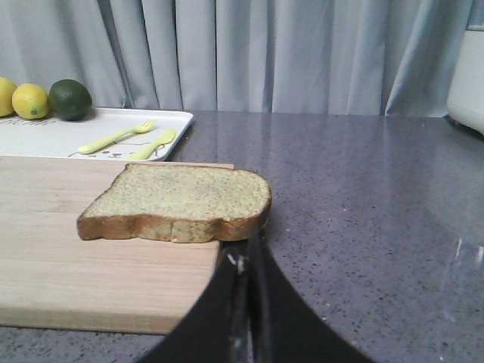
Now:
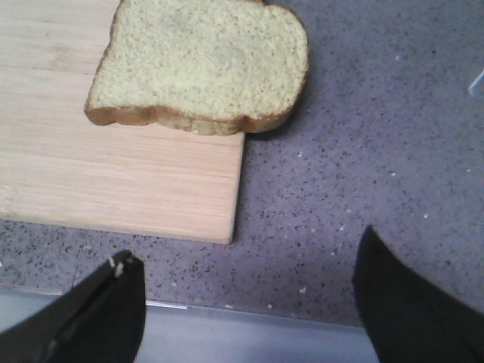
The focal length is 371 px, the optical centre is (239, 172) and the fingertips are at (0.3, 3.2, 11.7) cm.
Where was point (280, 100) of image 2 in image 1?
[249, 211]
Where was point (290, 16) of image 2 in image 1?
[254, 174]
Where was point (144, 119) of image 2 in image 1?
[129, 232]
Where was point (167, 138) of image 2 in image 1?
[147, 246]
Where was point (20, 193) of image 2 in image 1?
out of view
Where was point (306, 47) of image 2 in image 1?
[267, 187]
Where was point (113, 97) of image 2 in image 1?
[106, 211]
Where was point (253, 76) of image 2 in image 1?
[226, 199]
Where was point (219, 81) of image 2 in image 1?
[198, 202]
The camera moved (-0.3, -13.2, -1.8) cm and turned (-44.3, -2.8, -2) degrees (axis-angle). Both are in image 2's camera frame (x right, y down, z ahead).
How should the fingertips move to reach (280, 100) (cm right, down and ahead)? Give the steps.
In image 1: (249, 211)
Lens distortion: small
Corrected for the turn = (249, 211) rotated by (44.3, 2.8, 2) degrees = (278, -120)
Disparity in y = -120 - 100 = -220 px
Pixels from centre = -120 - 172 = -292 px
Depth = (focal length × move down - pixels from centre × move ahead) / disparity = (371 × (-13.2) - (-292) × (-1.8)) / (-220) = (-4897.2 - 525.6) / (-220) = -5422.8 / (-220) = 24.6 cm
Right of the camera = (x - centre x) × depth / focal length = (280 - 239) × 24.6 / 371 = 2.7 cm
Down from the camera = (y - centre y) × depth / focal length = (100 - 172) × 24.6 / 371 = -4.8 cm
From the fingertips = (right, down, depth) - fingertips = (2.7, -4.8, 24.6) - (0.3, 3.2, 11.7) = (2.4, -8.0, 12.9) cm
If I closed now, would that point be between the fingertips? no
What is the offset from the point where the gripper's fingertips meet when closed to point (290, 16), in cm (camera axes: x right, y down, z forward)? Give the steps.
In image 1: (254, 174)
Lens distortion: small
Corrected for the turn = (254, 174) rotated by (44.3, 2.8, 2) degrees = (289, -186)
Disparity in y = -186 - 16 = -202 px
Pixels from centre = -186 - 172 = -358 px
Depth = (focal length × move down - pixels from centre × move ahead) / disparity = (371 × (-13.2) - (-358) × (-1.8)) / (-202) = (-4897.2 - 644.4) / (-202) = -5541.6 / (-202) = 27.4 cm
Right of the camera = (x - centre x) × depth / focal length = (290 - 239) × 27.4 / 371 = 3.8 cm
Down from the camera = (y - centre y) × depth / focal length = (16 - 172) × 27.4 / 371 = -11.5 cm
From the fingertips = (right, down, depth) - fingertips = (3.8, -11.5, 27.4) - (0.3, 3.2, 11.7) = (3.5, -14.7, 15.7) cm
If I closed now, would that point be between the fingertips? no
